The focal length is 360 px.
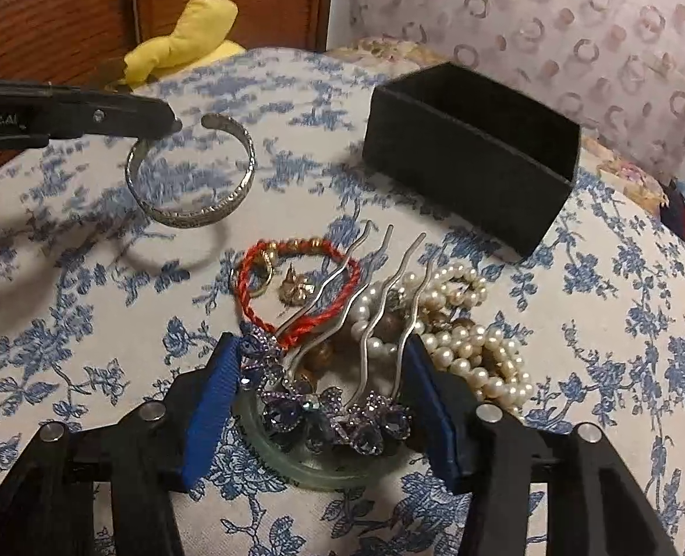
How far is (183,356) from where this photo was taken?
135 mm

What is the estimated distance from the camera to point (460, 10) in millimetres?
1482

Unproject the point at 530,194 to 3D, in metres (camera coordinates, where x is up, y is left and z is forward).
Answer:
(0.043, -0.102, 0.171)

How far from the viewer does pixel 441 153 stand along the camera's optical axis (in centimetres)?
19.3

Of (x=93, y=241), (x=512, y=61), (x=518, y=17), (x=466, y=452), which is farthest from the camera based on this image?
(x=512, y=61)

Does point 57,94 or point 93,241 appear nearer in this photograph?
point 57,94

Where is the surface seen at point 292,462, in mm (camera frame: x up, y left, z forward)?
(-65, 17, 113)

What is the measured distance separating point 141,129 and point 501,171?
0.182m

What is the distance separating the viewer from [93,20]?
1.570 ft

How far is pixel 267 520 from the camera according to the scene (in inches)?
3.99

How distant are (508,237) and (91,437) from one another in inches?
8.47

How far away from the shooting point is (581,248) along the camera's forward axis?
213 millimetres

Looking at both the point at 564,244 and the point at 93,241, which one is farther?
the point at 564,244

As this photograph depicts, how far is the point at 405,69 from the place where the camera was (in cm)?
107.2

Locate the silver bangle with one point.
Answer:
[192,179]

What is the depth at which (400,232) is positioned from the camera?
0.646 ft

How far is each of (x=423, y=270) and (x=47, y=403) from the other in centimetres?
19.1

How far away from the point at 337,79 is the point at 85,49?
2.129 feet
